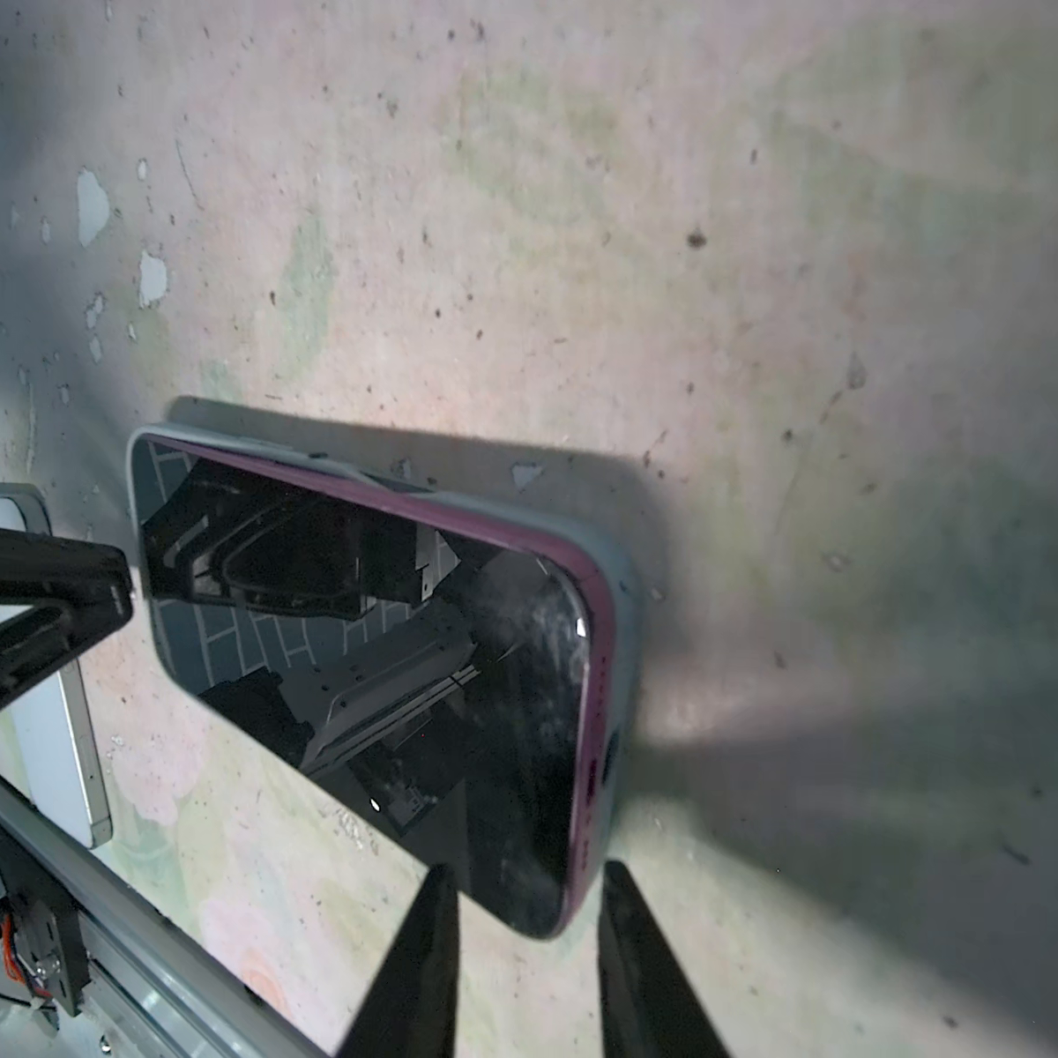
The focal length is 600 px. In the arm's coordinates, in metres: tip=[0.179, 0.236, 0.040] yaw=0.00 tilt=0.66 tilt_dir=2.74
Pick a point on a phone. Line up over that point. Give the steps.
Phone: at (419, 626)
Spot straight below the gripper: (545, 857)
Error right in the image: about -0.029 m
Error up in the image: about 0.032 m
Image right, in the arm's axes = (cos(yaw), sin(yaw)) = (cos(0.00), sin(0.00)) = (1.000, 0.000)
Image up, in the arm's axes = (-sin(yaw), cos(yaw)) = (0.000, 1.000)
Move = error right * image right + error up * image up = -0.029 * (1.000, 0.000) + 0.032 * (0.000, 1.000) = (-0.029, 0.032) m
Target = tip + move = (0.179, 0.236) + (-0.029, 0.032) = (0.150, 0.268) m
Distance to move = sqrt((-0.029)^2 + 0.032^2) = 0.043 m
Already lined up (within 0.02 m)? 0.043 >= 0.02, so no
